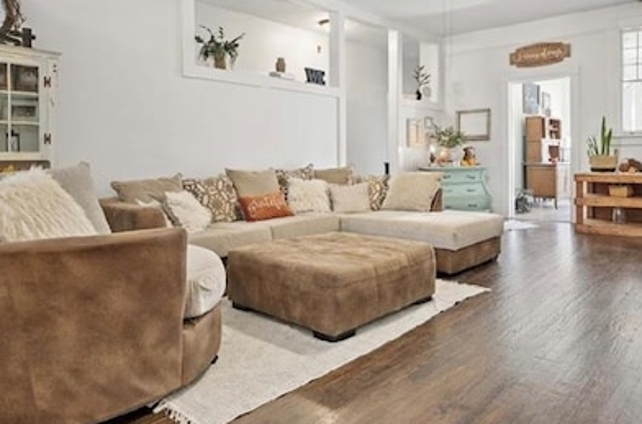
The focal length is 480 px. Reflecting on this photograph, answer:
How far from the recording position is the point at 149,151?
4380mm

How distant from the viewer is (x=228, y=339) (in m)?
2.65

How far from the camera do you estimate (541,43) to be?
656cm

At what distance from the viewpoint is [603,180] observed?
18.6 feet

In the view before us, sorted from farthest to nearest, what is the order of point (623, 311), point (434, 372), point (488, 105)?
point (488, 105) > point (623, 311) > point (434, 372)

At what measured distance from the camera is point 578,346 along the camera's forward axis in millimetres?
2387

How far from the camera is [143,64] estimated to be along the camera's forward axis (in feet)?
14.0

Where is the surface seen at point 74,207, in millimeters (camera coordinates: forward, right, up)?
(2422, -1172, 33)

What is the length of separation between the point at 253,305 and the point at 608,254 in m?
3.56

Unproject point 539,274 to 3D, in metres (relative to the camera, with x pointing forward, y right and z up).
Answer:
(3.82, 1.79, -0.51)

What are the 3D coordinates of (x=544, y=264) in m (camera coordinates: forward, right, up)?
(4.15, 2.00, -0.46)

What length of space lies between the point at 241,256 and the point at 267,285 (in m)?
0.31

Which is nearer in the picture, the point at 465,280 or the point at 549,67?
the point at 465,280

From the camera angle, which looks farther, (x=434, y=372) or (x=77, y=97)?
(x=77, y=97)

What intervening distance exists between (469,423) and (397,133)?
5.42 meters

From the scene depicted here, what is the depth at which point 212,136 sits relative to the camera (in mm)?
4819

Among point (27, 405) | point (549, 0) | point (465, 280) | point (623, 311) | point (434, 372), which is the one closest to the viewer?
point (27, 405)

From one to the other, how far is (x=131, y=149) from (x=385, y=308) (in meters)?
2.71

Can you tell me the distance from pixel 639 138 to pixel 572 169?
3.08ft

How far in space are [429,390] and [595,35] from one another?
6.10 metres

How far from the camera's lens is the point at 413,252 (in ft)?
9.84

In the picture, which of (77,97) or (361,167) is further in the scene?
(361,167)

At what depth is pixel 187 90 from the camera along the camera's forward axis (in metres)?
4.60
